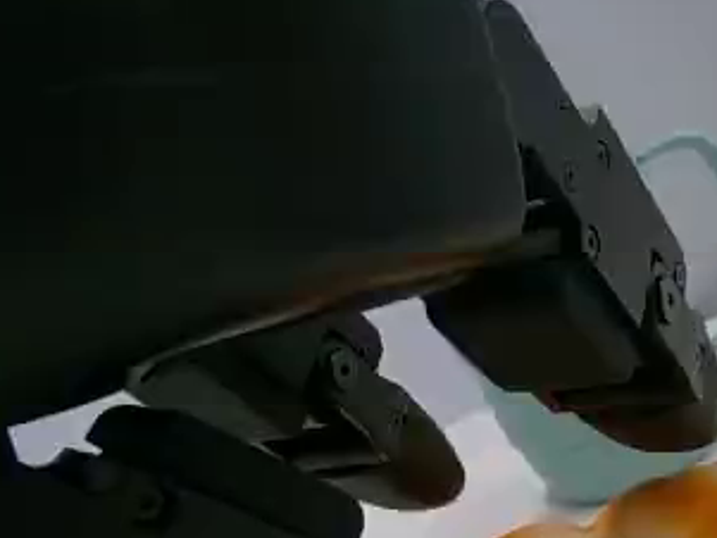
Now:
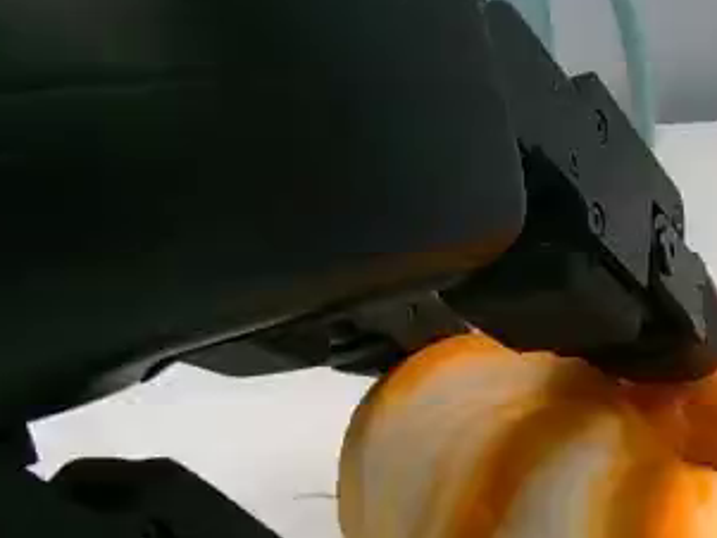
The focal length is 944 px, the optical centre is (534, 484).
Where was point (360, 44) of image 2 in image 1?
on the gripper
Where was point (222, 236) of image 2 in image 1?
on the gripper
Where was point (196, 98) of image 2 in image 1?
on the gripper
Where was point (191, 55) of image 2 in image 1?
on the gripper
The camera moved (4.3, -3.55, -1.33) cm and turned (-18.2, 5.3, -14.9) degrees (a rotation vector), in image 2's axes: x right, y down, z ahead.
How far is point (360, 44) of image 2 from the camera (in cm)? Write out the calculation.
Match in image 1: it moves with the camera, so can't triangulate
Estimated depth ≈ 7.1 cm
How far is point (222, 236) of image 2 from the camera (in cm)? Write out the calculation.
Match in image 1: it moves with the camera, so can't triangulate
Estimated depth ≈ 6.3 cm
